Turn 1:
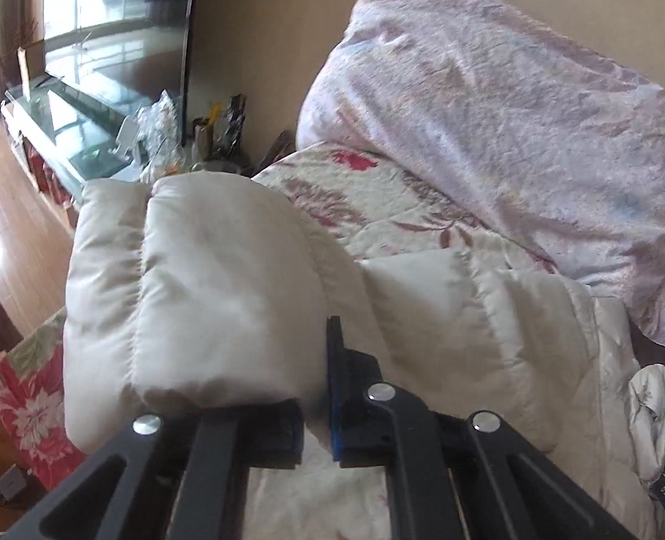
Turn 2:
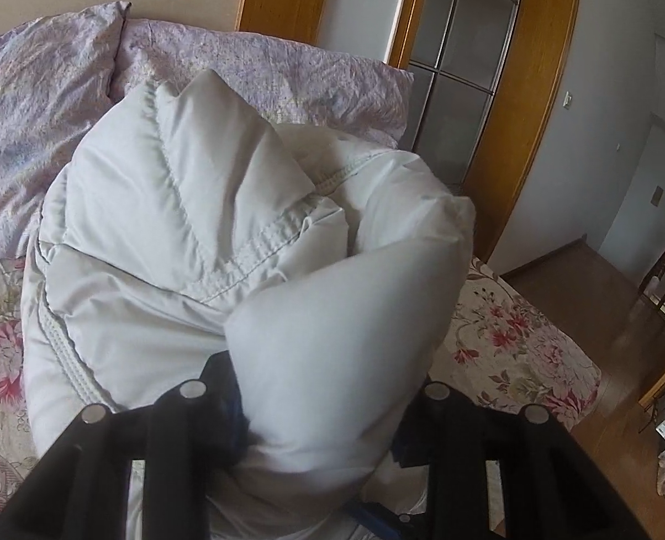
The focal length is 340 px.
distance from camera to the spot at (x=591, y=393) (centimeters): 38
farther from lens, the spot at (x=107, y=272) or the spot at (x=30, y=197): spot at (x=30, y=197)
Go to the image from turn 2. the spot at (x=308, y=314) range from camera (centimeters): 8
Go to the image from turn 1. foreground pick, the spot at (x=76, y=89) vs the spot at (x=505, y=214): spot at (x=505, y=214)
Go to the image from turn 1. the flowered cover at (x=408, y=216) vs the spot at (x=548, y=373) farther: flowered cover at (x=408, y=216)
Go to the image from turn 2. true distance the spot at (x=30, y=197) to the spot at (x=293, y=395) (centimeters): 45
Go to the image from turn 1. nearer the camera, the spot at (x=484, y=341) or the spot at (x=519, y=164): spot at (x=484, y=341)
